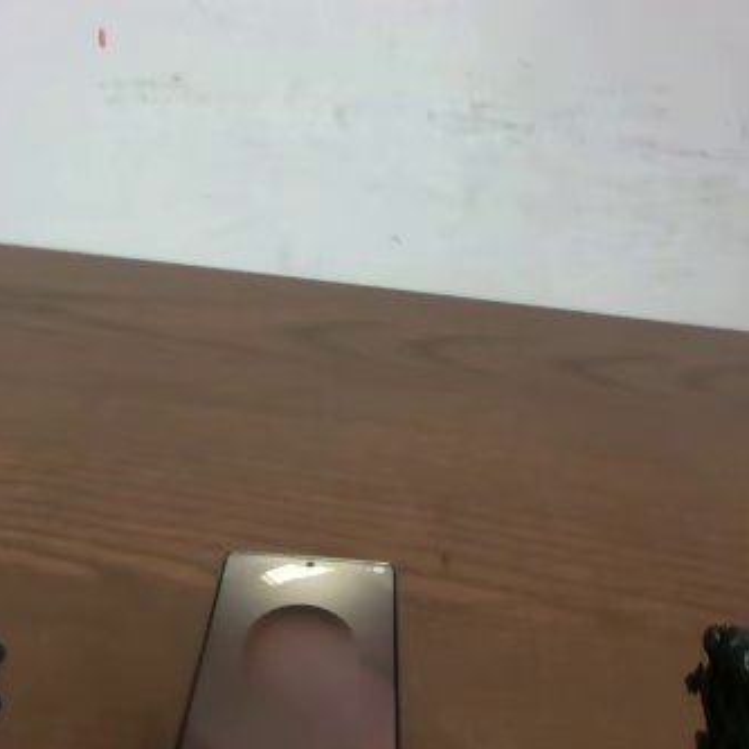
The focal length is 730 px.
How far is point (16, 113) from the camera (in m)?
0.544
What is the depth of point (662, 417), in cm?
48.5
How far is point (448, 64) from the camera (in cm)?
52.2
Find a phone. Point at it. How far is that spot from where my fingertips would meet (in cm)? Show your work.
Where the fingertips would meet: at (353, 664), depth ≈ 9.5 cm
Phone: at (289, 743), depth ≈ 25.9 cm
Ahead = object depth − fingertip depth = 25.9 − 9.5 = 16.4 cm
Right of the fingertips ≈ -2.5 cm
Down from the fingertips ≈ 8.6 cm
Straight-line distance = √(ahead² + right² + down²) = √(16.4² + (-2.5)² + 8.6²) = 18.7 cm
